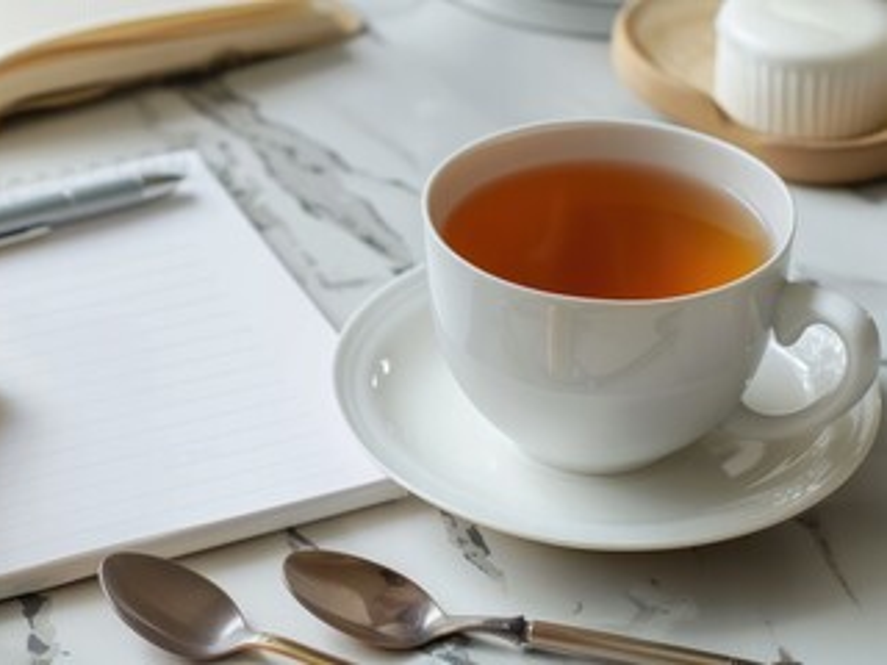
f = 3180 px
Is the white notepad at 78,419 more than 40cm from where the picture was taken? Answer yes or no.
Yes.
How far into the scene is the white saucer at 564,500, counting from the camera? Reply in plain English.
The white saucer at 564,500 lies at roughly 83.9cm from the camera.
Is the silver pen at 31,214 set back farther from the camera than the white ceramic tea cup at 630,342? Answer yes or no.
Yes.
Distance from camera to pixel 92,151: does it exceed 200cm? Answer yes or no.
No.
